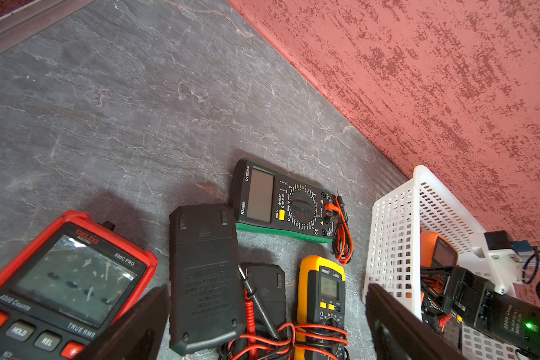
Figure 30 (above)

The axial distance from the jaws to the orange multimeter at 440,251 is 21 cm.
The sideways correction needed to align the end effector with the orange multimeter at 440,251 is 31 cm to the right.
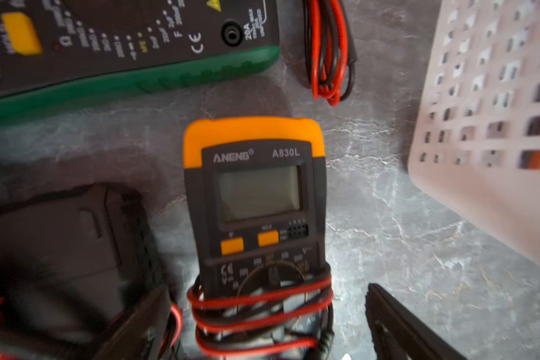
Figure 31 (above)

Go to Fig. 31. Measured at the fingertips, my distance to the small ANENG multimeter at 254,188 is 5 cm.
